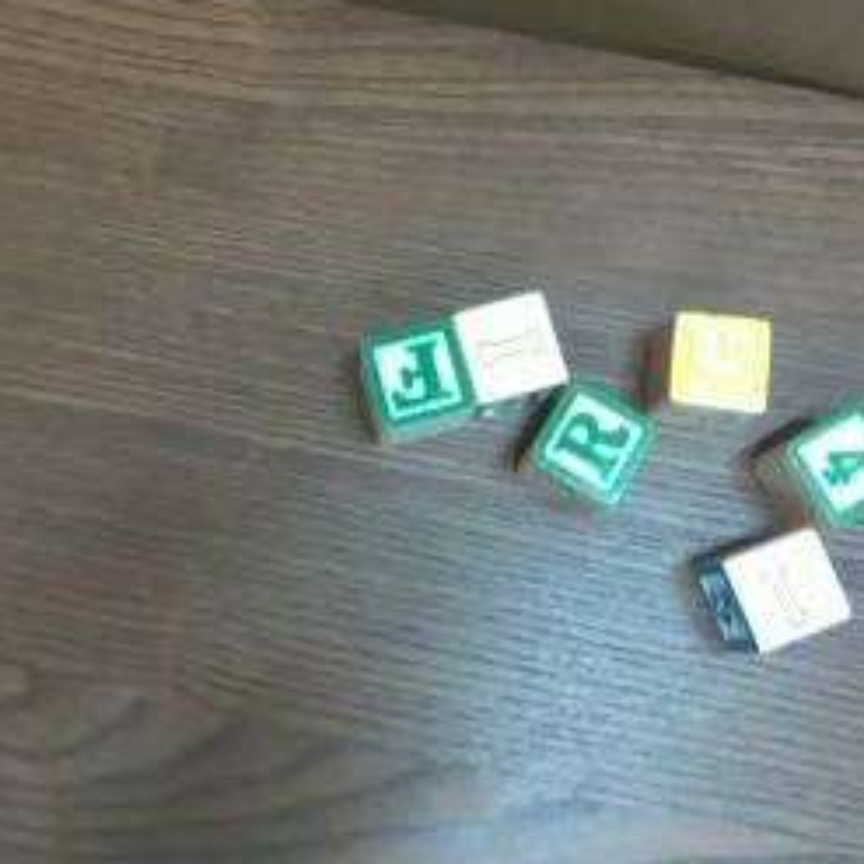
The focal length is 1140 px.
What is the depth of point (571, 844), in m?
0.358
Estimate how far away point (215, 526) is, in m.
0.379
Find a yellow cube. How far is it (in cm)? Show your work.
Location: (711, 355)
Edge pixels: (652, 360), (767, 365)
Span in the image = sqrt((767 - 652)^2 + (365 - 360)^2) = 115 px
True span: about 3.5 cm
Distance from the camera = focal length * true span / span in the image = 1140 * 3.5 / 115 = 34.7 cm
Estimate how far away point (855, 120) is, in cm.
40.4
